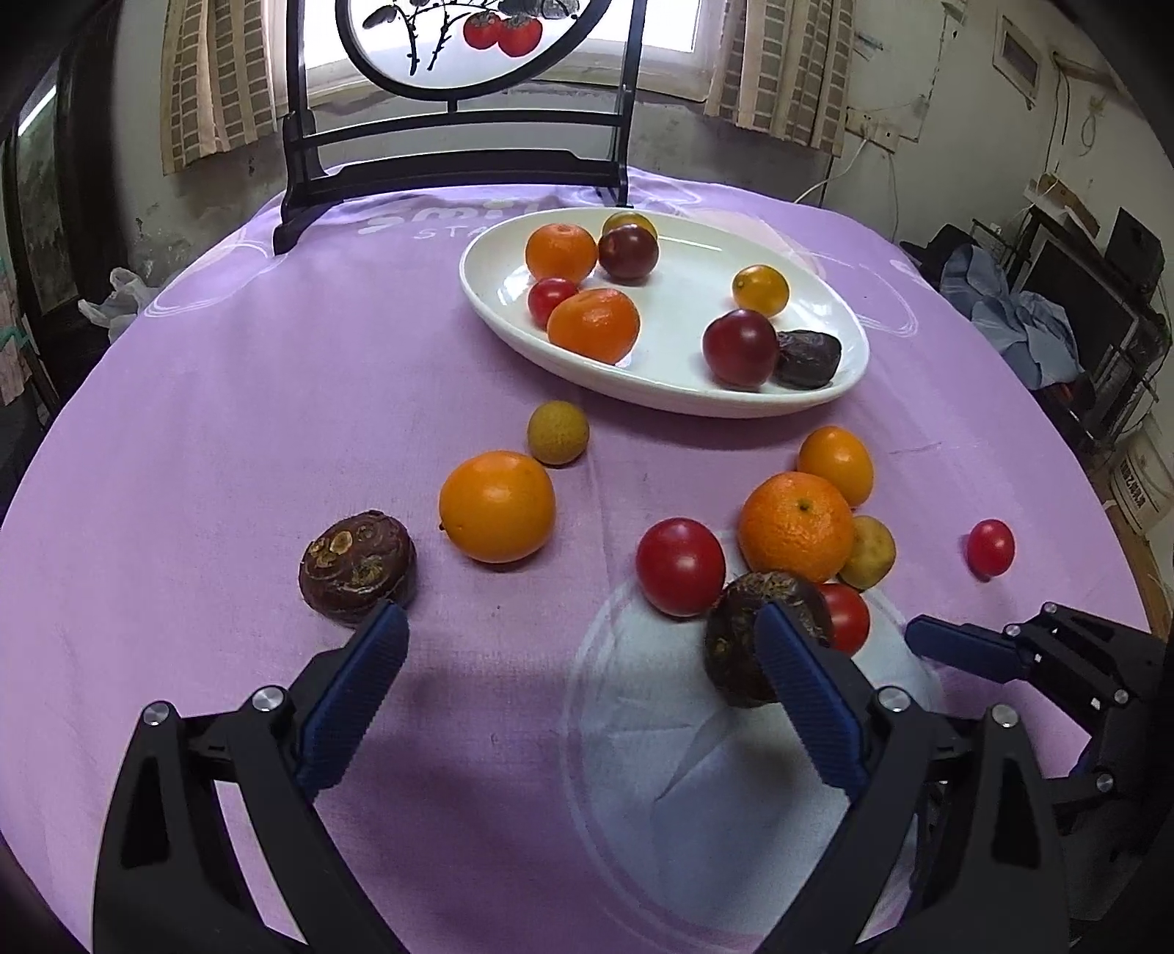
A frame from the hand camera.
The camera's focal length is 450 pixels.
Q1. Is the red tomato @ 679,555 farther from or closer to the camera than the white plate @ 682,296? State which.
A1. Closer.

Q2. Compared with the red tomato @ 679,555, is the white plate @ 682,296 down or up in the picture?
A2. Up.

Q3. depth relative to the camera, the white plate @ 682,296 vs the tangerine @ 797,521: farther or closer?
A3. Farther.

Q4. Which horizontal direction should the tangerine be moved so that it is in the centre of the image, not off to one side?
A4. Left.

